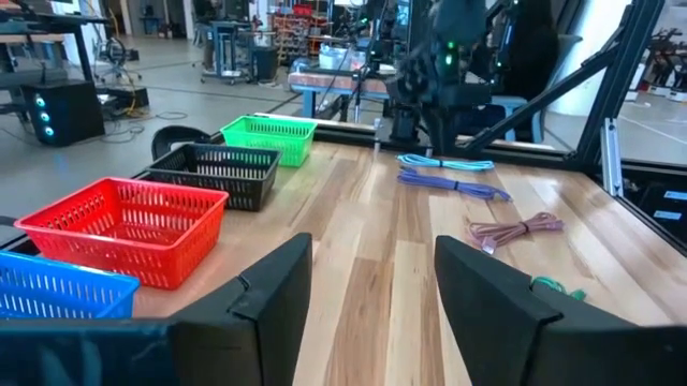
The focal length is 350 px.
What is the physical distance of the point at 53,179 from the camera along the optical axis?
94.19 inches

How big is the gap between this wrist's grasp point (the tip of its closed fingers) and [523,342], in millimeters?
52

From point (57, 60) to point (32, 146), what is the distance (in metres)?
0.936

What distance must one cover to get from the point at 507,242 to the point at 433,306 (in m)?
0.171

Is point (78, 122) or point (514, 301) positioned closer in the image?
point (514, 301)

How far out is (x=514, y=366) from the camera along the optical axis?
0.219ft

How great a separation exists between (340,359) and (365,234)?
18.6 centimetres

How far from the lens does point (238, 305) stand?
6.3 cm

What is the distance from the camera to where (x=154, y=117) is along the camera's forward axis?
376.9cm

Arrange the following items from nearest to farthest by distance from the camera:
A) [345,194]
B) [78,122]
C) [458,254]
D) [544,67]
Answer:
[458,254] → [345,194] → [544,67] → [78,122]

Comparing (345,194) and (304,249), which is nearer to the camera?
(304,249)

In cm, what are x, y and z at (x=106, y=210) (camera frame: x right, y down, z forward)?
(-27.0, 1.6, 38.9)

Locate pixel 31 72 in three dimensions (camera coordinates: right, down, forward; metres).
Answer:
(-2.669, -1.055, 2.926)

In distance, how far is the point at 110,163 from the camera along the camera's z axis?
8.874 ft

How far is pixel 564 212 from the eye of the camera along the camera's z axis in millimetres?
527

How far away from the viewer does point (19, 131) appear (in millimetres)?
3160

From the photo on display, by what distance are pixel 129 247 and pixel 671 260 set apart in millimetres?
603

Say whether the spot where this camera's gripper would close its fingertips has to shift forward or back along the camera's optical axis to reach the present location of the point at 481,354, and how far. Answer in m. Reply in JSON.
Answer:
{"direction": "back", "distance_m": 0.030}

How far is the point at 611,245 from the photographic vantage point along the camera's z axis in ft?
1.476

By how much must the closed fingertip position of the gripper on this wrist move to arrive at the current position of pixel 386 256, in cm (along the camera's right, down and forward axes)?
(3.7, 5.0, 28.5)

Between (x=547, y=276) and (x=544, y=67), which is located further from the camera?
(x=544, y=67)

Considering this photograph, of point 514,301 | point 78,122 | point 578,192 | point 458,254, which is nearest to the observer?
point 514,301

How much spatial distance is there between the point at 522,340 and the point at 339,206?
0.434 metres

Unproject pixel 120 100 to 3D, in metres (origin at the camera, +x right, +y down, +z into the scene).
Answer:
(-2.385, -1.019, 3.650)

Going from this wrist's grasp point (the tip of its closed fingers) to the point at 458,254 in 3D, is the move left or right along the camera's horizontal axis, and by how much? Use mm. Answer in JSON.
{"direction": "right", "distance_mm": 19}

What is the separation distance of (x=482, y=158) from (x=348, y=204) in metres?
0.373

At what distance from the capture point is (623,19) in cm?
59.3
